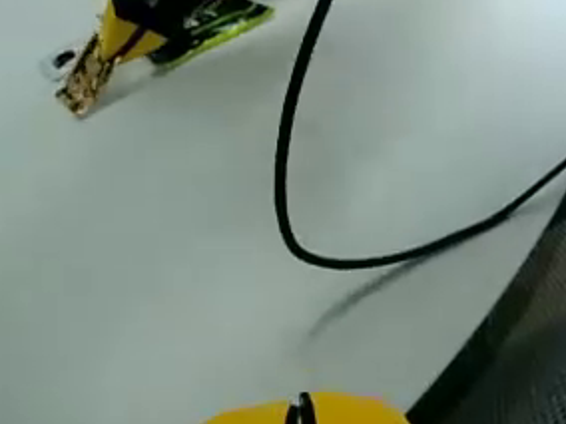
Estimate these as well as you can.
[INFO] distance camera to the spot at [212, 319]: 17.9 centimetres
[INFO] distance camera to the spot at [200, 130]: 25.6 centimetres
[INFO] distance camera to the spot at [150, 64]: 31.4 centimetres
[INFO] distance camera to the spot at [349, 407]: 9.7 centimetres
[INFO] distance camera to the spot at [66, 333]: 17.9 centimetres
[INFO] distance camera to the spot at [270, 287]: 18.7 centimetres
